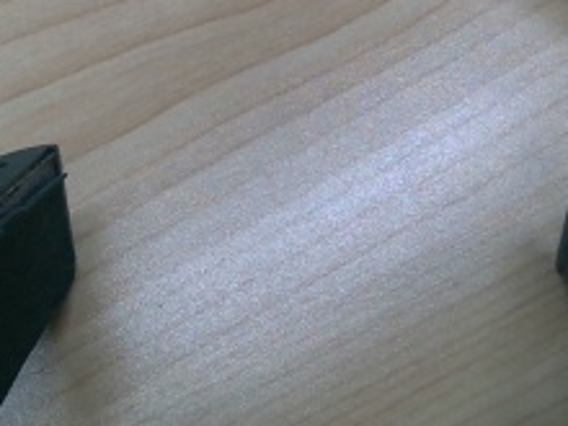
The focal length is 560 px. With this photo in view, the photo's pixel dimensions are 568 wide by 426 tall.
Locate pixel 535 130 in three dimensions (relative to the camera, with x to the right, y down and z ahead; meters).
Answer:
(0.052, -0.017, 0.115)

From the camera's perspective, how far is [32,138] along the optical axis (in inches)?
4.36

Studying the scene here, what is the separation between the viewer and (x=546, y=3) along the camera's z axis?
0.126 metres

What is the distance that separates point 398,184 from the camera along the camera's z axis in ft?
0.360

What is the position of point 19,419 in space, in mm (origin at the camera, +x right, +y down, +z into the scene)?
(-44, 34, 93)

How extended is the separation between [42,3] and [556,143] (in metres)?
0.115

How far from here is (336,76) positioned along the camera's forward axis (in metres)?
0.118

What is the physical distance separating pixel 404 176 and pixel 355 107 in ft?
0.059

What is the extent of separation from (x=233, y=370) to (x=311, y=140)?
1.82 inches

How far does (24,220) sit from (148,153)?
37 mm

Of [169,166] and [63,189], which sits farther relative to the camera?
[169,166]

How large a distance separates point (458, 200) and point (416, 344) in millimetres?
29

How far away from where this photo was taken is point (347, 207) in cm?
10.8

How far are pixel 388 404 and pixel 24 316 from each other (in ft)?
0.194

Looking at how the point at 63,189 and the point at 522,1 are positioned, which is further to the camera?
the point at 522,1

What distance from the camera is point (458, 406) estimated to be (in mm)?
96

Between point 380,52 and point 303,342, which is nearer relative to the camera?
point 303,342

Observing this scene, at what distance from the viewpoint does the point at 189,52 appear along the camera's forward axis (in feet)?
0.389

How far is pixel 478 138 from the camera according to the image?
0.373 ft

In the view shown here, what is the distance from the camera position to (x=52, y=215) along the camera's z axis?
8.5cm

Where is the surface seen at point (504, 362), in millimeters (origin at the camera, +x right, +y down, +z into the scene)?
(38, 26, 99)
